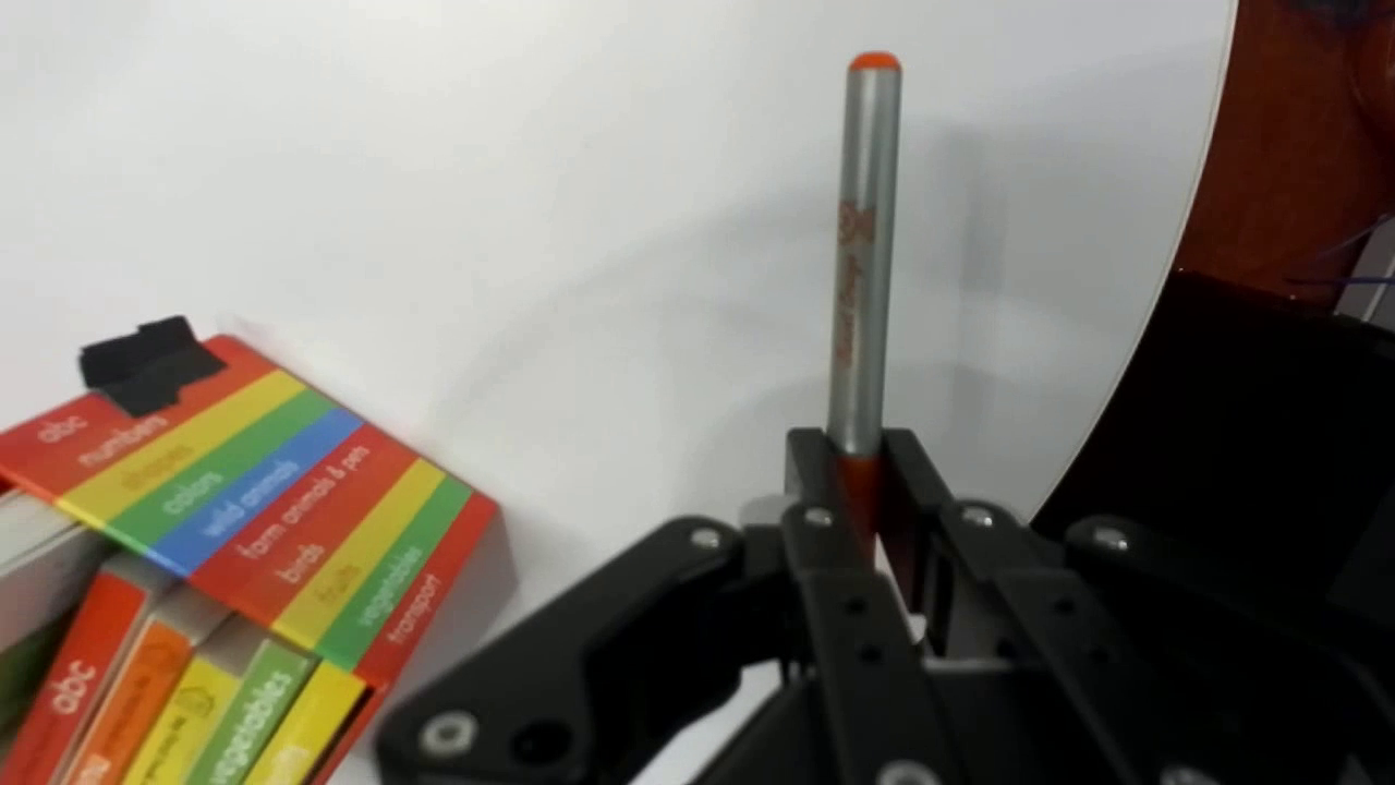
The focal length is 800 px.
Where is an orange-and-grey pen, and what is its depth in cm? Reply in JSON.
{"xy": [874, 72], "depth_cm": 14.4}
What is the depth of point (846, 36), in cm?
22.6
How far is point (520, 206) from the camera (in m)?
0.24
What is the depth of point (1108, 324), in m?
0.25
